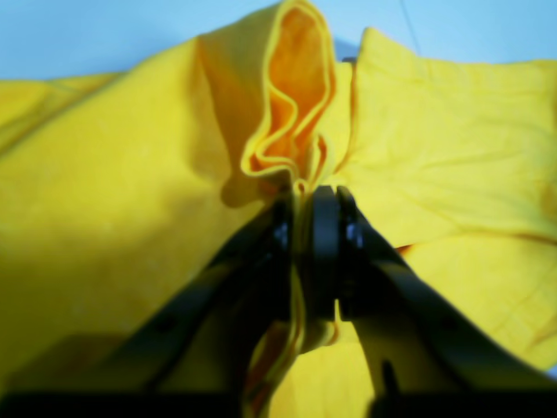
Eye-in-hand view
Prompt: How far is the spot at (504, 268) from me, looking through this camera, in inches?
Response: The camera sees the spot at (504, 268) at a depth of 7.5 inches.

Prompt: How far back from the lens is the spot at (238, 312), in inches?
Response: From where the picture was taken, the spot at (238, 312) is about 2.9 inches away.

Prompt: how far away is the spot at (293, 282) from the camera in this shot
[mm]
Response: The camera is separated from the spot at (293, 282) by 99 millimeters.

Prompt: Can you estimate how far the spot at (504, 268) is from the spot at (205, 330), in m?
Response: distance from the spot at (205, 330) to the spot at (504, 268) is roughly 0.208 meters

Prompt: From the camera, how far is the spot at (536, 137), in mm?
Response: The camera is separated from the spot at (536, 137) by 228 millimeters.

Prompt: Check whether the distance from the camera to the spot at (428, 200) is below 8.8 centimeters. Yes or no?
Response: no

